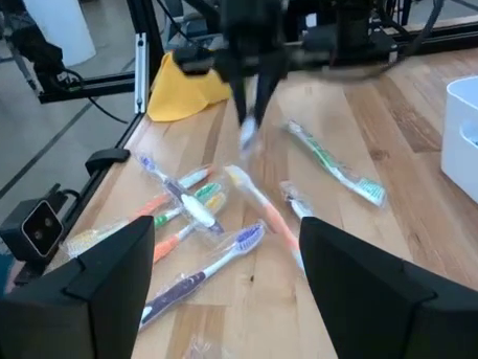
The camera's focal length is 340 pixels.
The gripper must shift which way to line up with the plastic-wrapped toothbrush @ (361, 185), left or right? right
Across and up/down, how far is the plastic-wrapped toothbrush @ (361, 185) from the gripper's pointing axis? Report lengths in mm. 145 mm right / 68 mm down
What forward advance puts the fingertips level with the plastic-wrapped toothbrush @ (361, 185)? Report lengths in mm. 198 mm
